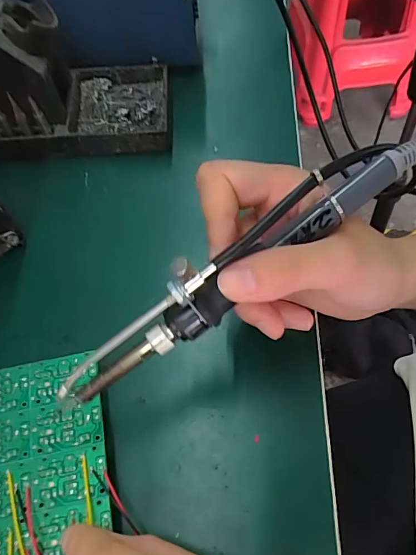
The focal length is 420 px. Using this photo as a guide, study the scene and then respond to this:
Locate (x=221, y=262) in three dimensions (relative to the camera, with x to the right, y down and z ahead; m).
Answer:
(0.006, -0.004, 0.173)

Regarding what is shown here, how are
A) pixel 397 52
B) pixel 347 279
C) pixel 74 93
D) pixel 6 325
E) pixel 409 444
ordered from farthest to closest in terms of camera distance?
1. pixel 397 52
2. pixel 74 93
3. pixel 409 444
4. pixel 6 325
5. pixel 347 279

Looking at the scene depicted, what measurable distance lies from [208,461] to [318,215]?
130 mm

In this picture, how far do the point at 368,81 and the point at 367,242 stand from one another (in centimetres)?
137.2

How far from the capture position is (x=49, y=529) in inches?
6.88

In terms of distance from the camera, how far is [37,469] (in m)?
0.19

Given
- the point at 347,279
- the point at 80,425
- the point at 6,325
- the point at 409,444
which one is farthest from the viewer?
the point at 409,444

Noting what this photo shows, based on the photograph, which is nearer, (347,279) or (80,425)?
(347,279)

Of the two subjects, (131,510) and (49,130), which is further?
(49,130)

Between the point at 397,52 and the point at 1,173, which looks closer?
the point at 1,173

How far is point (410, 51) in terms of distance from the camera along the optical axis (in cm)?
132.1

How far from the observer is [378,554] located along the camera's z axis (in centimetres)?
26.9

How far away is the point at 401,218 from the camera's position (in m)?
1.28

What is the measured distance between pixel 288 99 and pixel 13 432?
0.32 meters

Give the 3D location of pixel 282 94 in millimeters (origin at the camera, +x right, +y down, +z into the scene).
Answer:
(64, -145, 378)

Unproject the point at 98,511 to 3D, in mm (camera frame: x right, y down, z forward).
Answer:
(-50, 107, 177)

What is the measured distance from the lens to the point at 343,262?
0.18 metres

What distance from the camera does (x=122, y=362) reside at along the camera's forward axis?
0.604ft

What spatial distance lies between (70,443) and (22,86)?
233 mm

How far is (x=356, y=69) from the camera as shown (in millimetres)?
1340

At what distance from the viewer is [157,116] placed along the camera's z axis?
13.55 inches

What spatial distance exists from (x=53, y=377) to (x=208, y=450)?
8.9 cm

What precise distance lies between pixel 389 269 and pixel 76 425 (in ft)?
0.55
